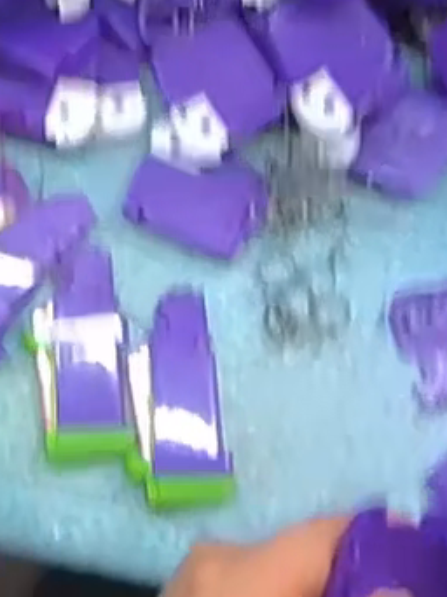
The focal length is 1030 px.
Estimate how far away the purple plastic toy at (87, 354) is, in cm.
45.1
